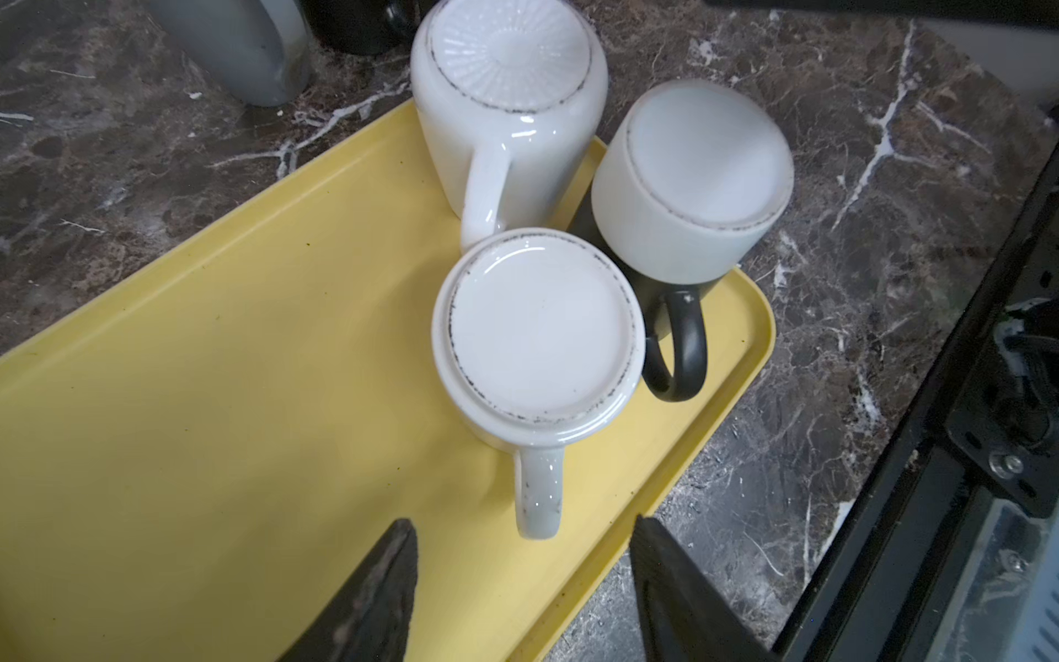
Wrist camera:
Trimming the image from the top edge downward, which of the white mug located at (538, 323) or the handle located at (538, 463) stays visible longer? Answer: the handle
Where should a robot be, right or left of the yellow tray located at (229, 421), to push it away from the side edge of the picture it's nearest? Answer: left
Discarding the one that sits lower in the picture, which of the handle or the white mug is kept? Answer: the white mug
